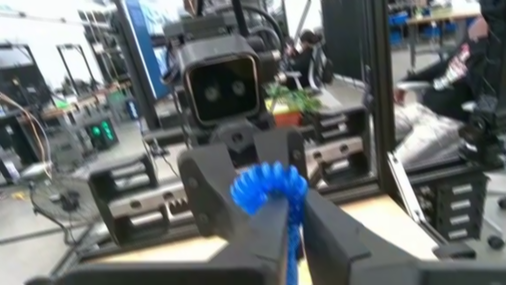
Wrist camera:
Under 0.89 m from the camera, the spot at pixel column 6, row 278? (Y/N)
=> N
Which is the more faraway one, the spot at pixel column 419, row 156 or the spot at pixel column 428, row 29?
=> the spot at pixel column 428, row 29
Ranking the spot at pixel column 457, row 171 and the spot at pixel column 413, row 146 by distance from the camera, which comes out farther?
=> the spot at pixel column 413, row 146
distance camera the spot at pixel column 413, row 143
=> 1.37 m
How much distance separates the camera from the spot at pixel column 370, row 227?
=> 0.56 m
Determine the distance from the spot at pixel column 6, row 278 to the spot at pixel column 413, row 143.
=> 2.87 m
